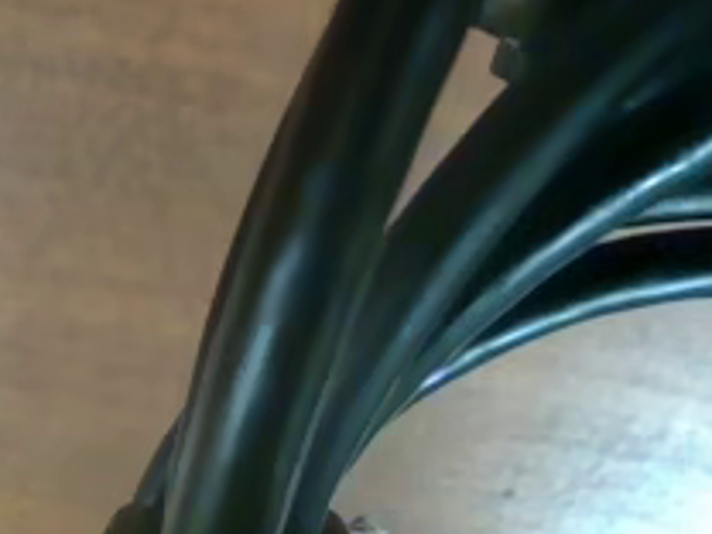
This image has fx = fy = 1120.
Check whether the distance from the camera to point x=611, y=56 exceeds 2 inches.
yes

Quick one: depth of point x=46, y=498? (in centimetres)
30.5

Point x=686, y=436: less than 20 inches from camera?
yes

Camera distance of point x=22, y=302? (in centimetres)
28.7

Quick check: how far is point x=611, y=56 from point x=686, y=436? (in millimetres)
244

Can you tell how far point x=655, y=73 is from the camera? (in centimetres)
8.8

